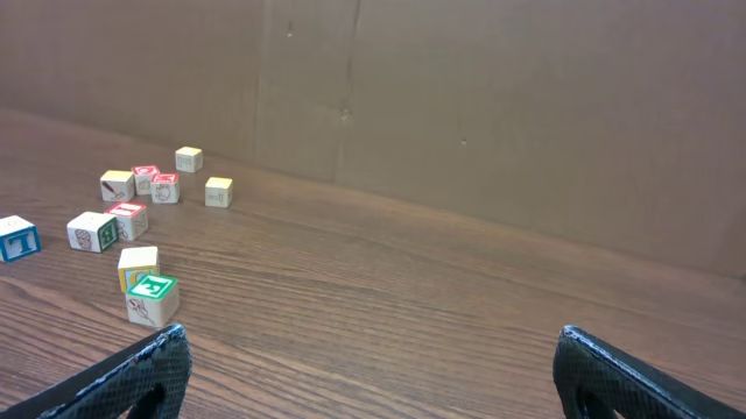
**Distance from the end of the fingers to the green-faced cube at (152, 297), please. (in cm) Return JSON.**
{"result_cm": 27.6}

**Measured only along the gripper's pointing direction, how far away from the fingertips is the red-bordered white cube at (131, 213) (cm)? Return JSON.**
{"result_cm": 29.4}

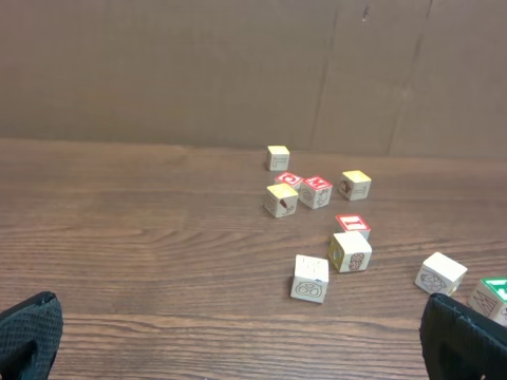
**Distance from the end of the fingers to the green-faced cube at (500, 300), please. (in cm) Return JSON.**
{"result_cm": 31.1}

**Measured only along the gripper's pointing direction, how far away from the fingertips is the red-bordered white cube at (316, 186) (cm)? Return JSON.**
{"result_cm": 33.4}

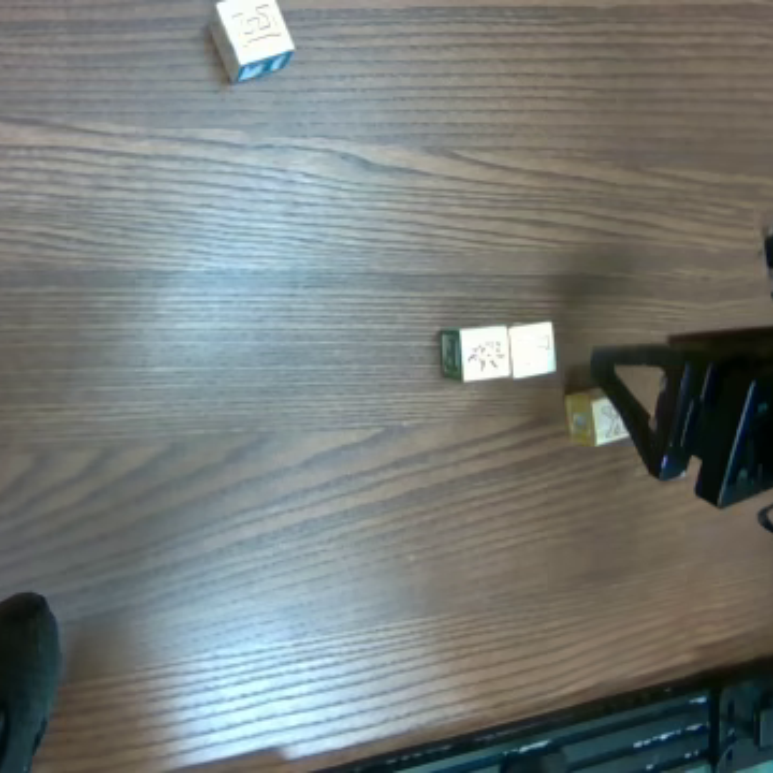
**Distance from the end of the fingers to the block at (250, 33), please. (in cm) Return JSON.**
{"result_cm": 32.6}

